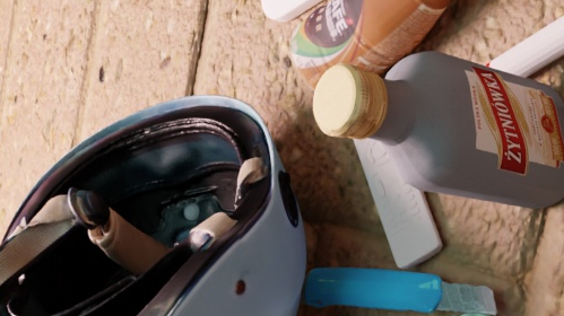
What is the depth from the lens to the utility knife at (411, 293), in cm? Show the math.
Edges: (304, 286), (493, 295)
True size across the line of sight ~ 12.4 cm
Size in pixels = sqrt((493 - 304)**2 + (295 - 286)**2) = 189 px
Focal length ~ 1040 px
Distance from the camera = focal length * true size / size in pixels = 1040 * 12.4 / 189 = 68.2 cm
